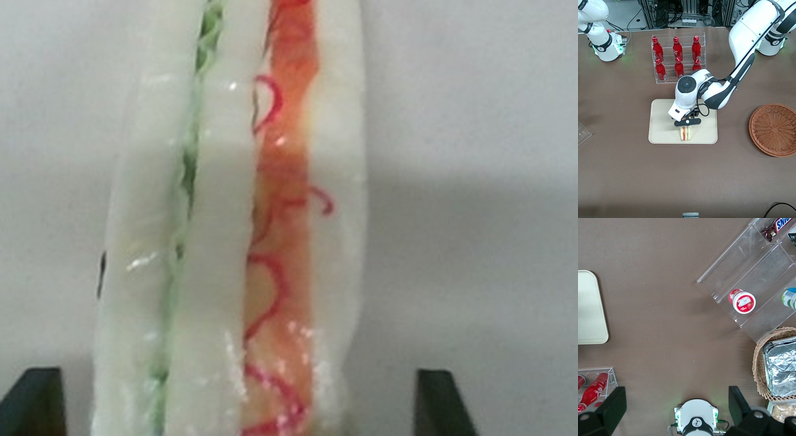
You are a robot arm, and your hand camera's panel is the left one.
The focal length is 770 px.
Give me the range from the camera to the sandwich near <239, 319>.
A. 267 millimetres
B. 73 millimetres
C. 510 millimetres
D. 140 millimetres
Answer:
D.
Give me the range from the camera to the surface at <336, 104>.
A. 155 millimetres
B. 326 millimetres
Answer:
A.
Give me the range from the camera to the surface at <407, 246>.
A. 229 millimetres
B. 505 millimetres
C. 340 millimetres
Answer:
A.
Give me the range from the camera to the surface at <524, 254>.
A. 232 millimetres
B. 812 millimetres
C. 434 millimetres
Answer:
A.
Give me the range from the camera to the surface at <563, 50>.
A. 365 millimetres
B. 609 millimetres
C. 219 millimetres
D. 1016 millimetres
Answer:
C.
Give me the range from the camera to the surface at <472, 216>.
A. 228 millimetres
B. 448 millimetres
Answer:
A.
